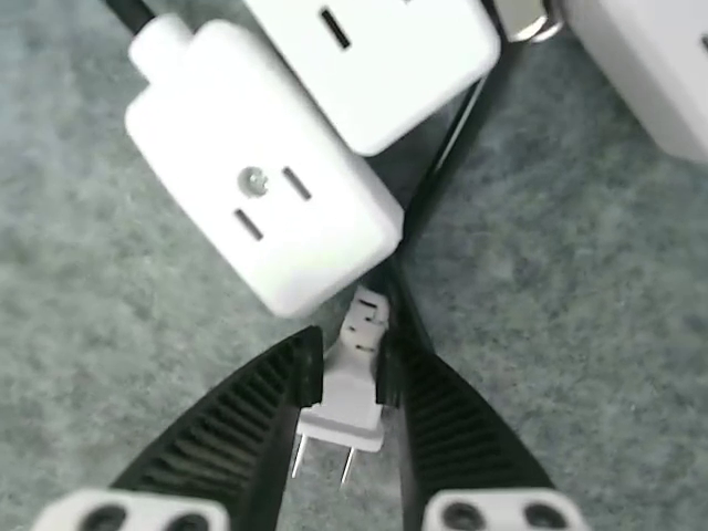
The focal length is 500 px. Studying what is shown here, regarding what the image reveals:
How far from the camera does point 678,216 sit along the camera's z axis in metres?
0.115

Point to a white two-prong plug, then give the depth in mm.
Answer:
[345, 402], 120 mm

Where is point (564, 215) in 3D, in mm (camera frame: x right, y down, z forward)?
(46, -12, 115)

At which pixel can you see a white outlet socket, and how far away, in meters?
(267, 199), 0.090 meters

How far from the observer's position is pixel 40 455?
0.139 metres

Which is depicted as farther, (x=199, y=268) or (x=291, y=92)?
(x=199, y=268)

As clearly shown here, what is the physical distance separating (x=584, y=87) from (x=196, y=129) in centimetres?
7.9

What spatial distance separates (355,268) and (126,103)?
61 mm

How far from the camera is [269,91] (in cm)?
8.6

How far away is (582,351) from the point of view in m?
0.128

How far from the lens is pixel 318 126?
8.7 cm

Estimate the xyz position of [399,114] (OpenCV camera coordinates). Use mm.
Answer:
(6, -26, 85)

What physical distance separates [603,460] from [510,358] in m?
0.044

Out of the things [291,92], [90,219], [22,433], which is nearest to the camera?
[291,92]

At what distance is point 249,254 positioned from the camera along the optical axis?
0.094 m

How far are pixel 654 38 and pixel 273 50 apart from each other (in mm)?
65

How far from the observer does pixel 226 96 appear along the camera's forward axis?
0.086 metres

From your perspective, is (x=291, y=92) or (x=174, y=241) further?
(x=174, y=241)

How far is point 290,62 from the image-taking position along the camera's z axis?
0.084 m
